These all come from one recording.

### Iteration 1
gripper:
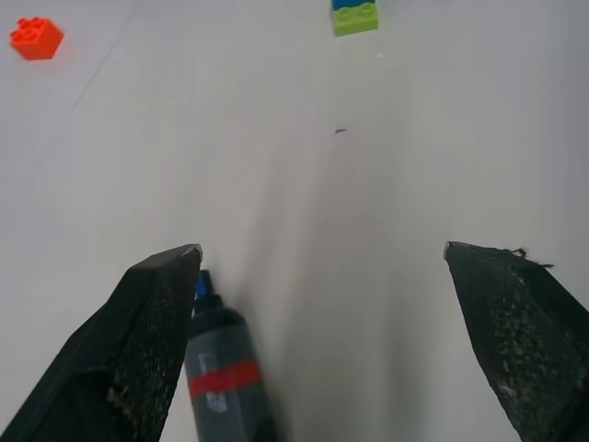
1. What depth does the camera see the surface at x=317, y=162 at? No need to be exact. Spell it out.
Twenty-two centimetres.
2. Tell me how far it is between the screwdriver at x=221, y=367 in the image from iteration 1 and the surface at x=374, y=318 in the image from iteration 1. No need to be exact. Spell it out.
Eight centimetres.
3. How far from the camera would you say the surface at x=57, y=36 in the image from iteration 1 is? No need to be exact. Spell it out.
Thirty-four centimetres.

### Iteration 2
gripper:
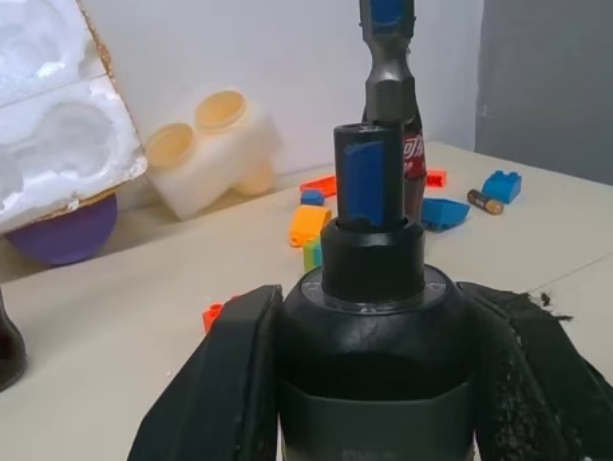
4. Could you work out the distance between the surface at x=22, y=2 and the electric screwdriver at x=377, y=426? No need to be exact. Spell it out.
Forty-eight centimetres.

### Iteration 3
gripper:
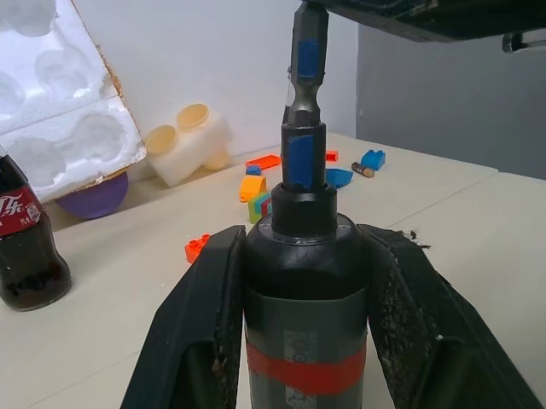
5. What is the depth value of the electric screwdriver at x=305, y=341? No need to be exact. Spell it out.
Eight centimetres.
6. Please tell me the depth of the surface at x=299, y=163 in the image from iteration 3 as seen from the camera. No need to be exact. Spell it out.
Eight centimetres.
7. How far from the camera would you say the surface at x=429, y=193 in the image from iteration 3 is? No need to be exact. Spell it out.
Forty-four centimetres.
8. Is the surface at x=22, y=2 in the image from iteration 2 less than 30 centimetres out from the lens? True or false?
False.
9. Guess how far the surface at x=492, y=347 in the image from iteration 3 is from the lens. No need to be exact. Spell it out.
Six centimetres.
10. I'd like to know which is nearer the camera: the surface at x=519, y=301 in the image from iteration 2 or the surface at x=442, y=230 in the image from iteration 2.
The surface at x=519, y=301 in the image from iteration 2.
